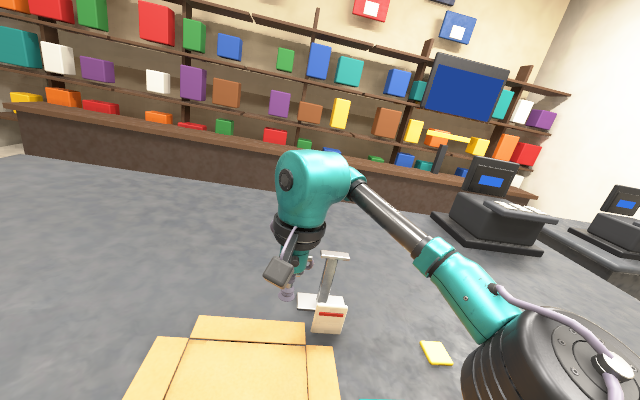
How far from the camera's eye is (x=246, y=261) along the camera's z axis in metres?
0.674

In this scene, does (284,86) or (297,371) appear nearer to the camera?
(297,371)

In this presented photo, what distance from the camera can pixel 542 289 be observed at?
2.748 ft

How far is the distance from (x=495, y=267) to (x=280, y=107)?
9.013ft

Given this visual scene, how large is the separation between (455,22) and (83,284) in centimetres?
405.8

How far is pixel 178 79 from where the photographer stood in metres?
3.560

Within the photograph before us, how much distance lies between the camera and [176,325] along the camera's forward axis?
46.6cm

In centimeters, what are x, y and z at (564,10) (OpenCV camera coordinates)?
(310.8, -240.9, 333.1)

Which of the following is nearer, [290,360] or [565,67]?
[290,360]

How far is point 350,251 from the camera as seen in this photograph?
2.699ft

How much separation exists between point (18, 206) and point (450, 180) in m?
3.506

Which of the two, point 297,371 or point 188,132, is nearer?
point 297,371

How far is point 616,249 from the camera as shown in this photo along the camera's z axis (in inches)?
52.48

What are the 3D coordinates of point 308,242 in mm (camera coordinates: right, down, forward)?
(-14, 53, 325)

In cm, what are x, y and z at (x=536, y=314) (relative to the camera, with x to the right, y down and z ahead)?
(15.4, 8.1, 18.6)

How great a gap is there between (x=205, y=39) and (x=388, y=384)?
3.494 metres

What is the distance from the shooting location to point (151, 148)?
2755 millimetres

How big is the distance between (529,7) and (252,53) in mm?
3501

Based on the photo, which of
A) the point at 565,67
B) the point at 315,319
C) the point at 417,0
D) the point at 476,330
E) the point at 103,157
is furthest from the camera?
the point at 565,67

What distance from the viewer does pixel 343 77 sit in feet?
9.892

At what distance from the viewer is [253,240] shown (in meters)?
0.772

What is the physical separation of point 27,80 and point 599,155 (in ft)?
22.087

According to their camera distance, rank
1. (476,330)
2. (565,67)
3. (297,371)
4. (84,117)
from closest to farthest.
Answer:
1. (476,330)
2. (297,371)
3. (84,117)
4. (565,67)
